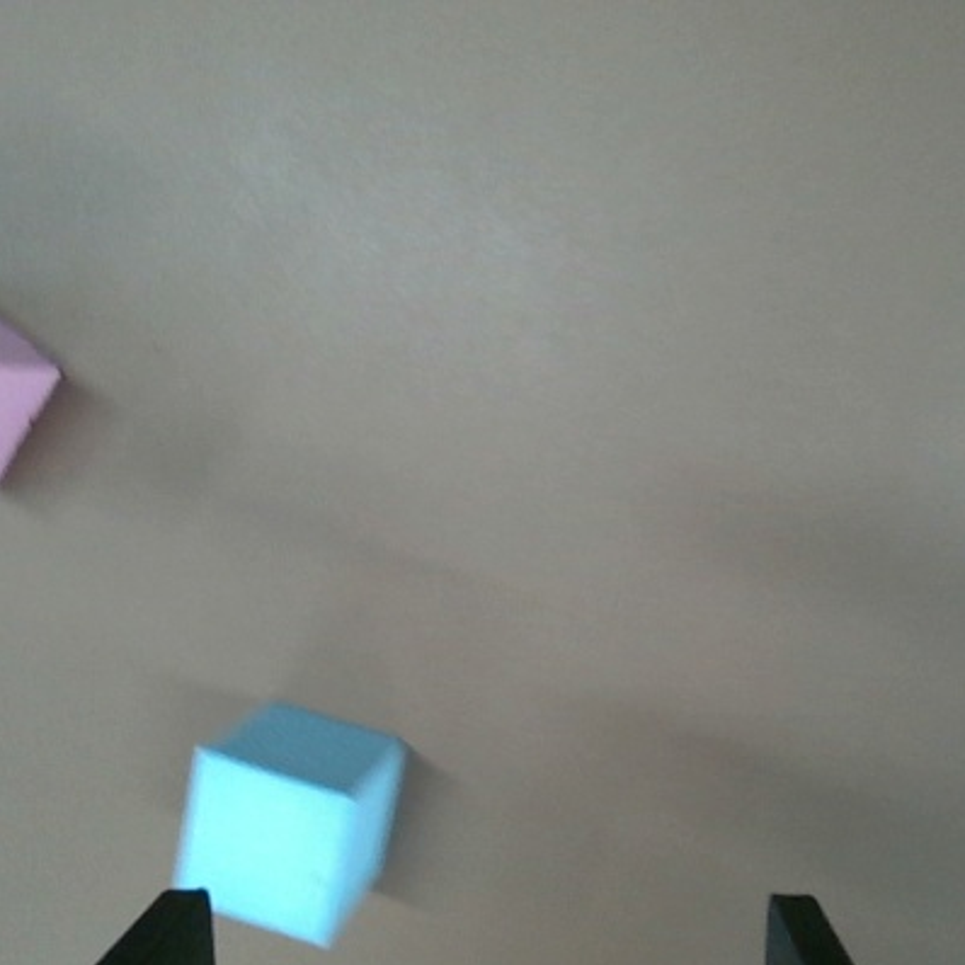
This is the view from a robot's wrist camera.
Starting from the middle of the photo, should the arm slide right or left to touch the light blue foam cube at 289,806? left
In a horizontally flipped print of this photo, which half, right or left, should you tell a friend to check for the light blue foam cube at 289,806? right
